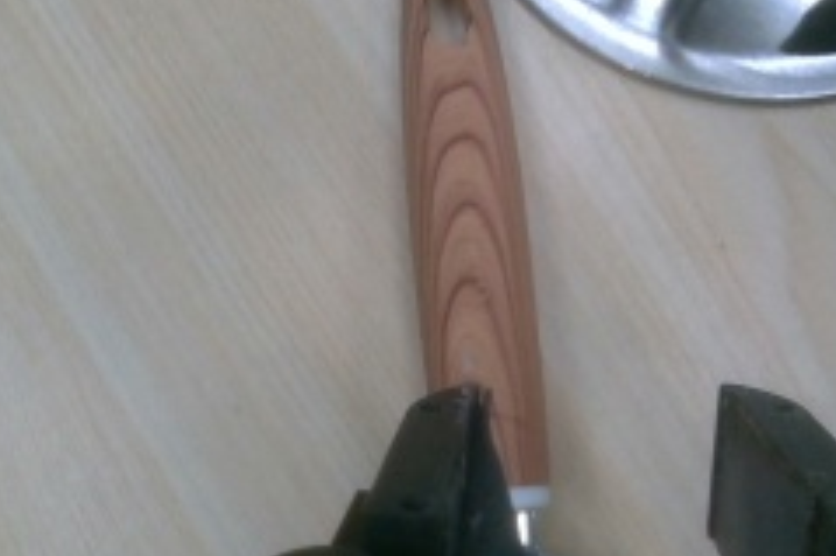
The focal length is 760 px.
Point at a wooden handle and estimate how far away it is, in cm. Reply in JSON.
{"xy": [473, 250], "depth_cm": 14.7}
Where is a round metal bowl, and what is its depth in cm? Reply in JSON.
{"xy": [750, 36], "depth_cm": 16.7}
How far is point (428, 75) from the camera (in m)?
0.154
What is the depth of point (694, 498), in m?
0.162
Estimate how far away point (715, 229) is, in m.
0.166
